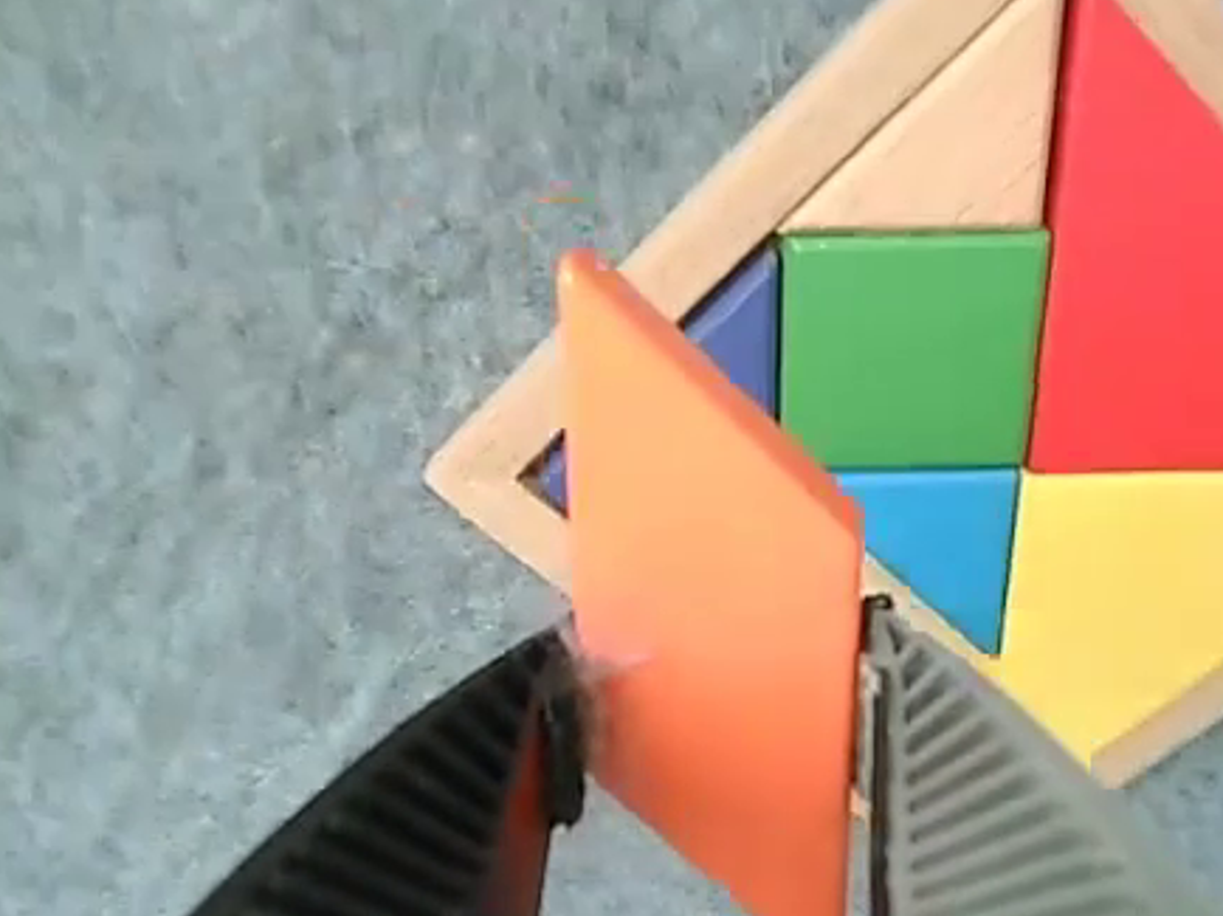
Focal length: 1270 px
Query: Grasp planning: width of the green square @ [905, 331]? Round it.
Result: approx. 3 cm
